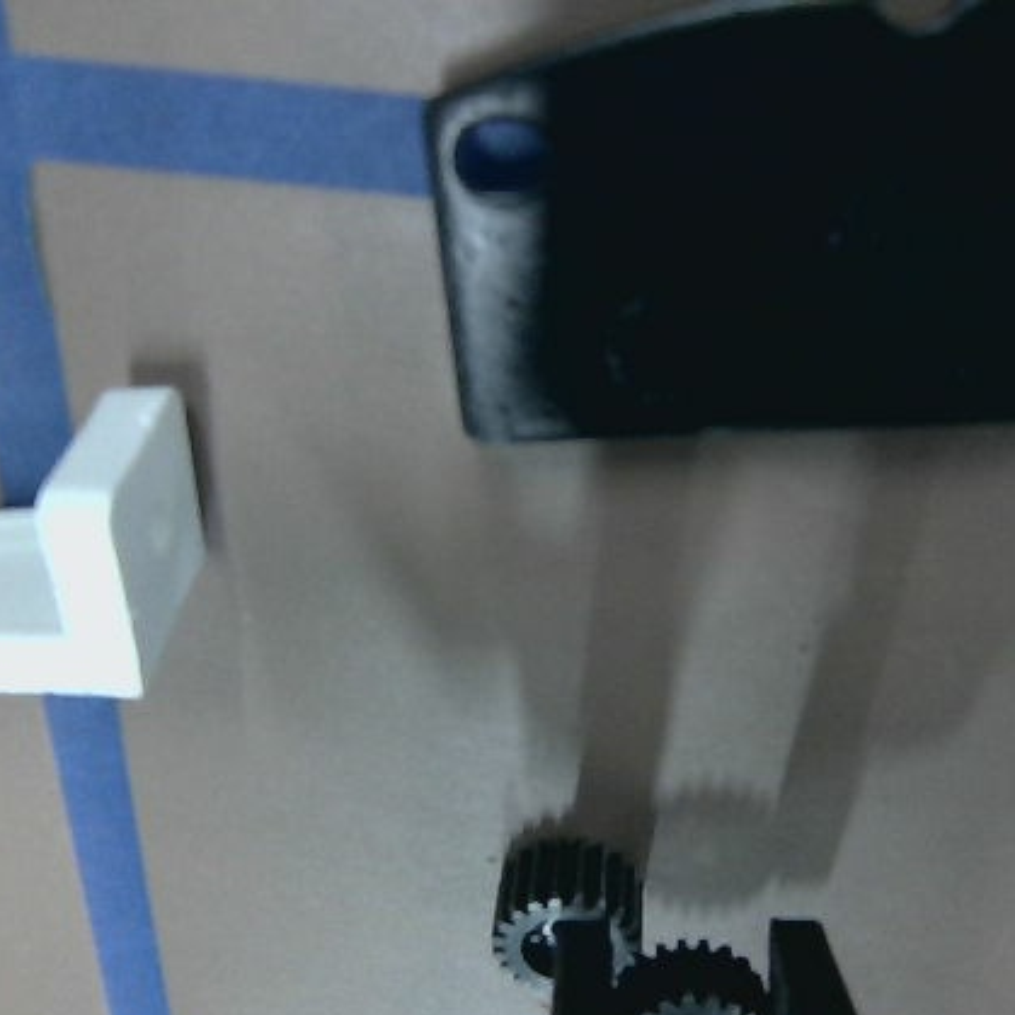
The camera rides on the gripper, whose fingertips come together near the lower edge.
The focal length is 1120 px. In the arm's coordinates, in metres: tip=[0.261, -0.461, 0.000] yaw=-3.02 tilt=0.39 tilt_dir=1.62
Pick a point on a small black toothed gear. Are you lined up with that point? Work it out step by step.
Small black toothed gear: pixel (555, 882)
Where the gripper would land: (689, 988)
Error right in the image: about -0.019 m
Error up in the image: about 0.016 m
Image right, in the arm's axes = (cos(yaw), sin(yaw)) = (cos(-3.02), sin(-3.02)) = (-0.993, -0.121)
Image up, in the arm's axes = (-sin(yaw), cos(yaw)) = (0.121, -0.993)
Move = error right * image right + error up * image up = -0.019 * (-0.993, -0.121) + 0.016 * (0.121, -0.993) = (0.021, -0.014) m
Goal = tip + move = (0.261, -0.461) + (0.021, -0.014) = (0.282, -0.475) m
Distance to move = sqrt(0.021^2 + (-0.014)^2) = 0.025 m
Lined up (within 0.02 m)? 0.025 >= 0.02, so no
